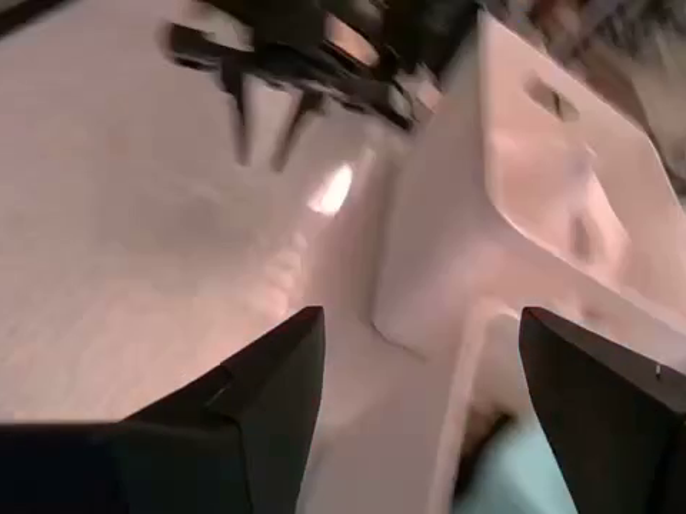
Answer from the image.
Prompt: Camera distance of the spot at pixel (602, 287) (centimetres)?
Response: 33.5 centimetres

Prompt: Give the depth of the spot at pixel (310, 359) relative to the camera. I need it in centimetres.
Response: 8.9 centimetres

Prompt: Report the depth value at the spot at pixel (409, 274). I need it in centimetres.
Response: 43.7 centimetres

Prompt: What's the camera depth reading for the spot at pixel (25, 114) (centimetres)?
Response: 45.0 centimetres

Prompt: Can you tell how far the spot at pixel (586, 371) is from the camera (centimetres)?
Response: 7.5 centimetres

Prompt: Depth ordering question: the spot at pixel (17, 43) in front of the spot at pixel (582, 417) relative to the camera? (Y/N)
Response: N

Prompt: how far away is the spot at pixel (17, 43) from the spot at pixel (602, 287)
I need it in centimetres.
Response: 59.1 centimetres

